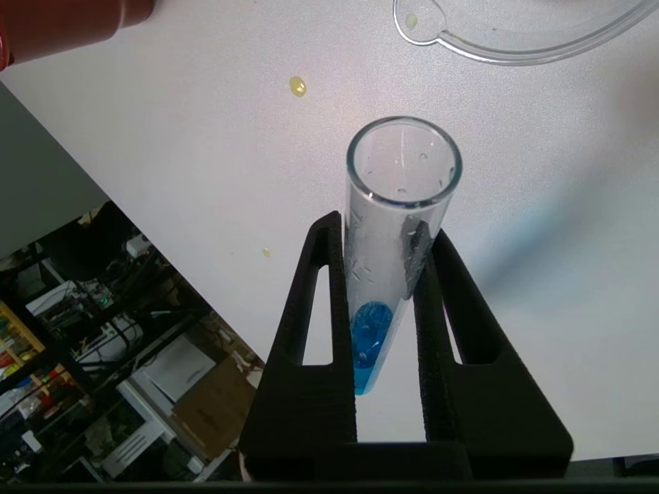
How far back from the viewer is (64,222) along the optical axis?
2.836 feet

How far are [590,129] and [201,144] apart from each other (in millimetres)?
248

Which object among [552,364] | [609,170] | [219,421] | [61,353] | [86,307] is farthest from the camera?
[86,307]

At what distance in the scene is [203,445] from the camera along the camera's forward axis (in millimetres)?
2232

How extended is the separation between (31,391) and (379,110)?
218.3 centimetres

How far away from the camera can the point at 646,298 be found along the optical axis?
178mm

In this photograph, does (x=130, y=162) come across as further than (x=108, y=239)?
No

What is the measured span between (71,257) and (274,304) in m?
1.469

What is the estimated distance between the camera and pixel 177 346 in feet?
8.870

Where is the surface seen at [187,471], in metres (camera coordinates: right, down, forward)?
(-0.847, 1.342, 2.667)

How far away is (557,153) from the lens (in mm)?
171

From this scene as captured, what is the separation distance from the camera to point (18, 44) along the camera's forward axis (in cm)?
21.5

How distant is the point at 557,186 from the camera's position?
177 mm

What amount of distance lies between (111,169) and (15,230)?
1.494 ft

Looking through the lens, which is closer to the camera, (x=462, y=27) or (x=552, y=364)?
(x=462, y=27)

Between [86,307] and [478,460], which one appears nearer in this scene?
[478,460]

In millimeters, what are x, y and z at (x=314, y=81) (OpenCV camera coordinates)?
(-7, -85, 226)

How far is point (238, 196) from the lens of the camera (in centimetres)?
32.5

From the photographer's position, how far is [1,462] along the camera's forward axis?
2070 millimetres

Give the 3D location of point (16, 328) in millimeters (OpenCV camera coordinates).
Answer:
(-1331, 349, 1904)

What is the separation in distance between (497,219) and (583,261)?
4.0 cm

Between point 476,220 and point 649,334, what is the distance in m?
0.087

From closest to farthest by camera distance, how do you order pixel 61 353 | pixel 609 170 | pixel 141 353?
pixel 609 170, pixel 61 353, pixel 141 353
